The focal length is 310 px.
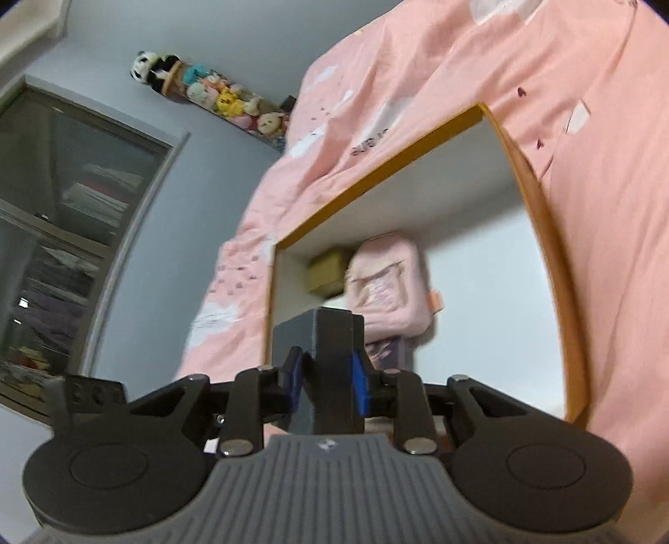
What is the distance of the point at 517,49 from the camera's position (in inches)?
10.53

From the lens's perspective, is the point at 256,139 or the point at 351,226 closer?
the point at 351,226

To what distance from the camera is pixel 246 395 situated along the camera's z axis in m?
0.080

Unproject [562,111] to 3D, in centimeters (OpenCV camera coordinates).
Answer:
(23.8, -17.4, 21.8)

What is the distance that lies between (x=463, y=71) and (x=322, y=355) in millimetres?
412

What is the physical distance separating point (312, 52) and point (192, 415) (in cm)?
209.9

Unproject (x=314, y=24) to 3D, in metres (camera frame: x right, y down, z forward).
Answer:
(-0.092, -1.513, 1.387)

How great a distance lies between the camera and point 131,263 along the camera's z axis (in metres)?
1.323

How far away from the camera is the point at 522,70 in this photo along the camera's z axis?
260 mm

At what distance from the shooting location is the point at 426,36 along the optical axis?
0.372 m

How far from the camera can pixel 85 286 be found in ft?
4.151

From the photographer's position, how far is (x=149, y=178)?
5.230 feet

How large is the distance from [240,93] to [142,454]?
217.7 cm

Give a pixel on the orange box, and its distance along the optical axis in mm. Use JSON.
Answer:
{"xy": [376, 176], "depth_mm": 268}

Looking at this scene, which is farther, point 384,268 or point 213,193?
point 213,193

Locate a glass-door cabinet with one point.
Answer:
(63,234)

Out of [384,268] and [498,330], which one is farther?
[384,268]

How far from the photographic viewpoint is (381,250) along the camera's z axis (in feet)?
1.138

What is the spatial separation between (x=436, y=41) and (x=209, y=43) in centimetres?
184.3
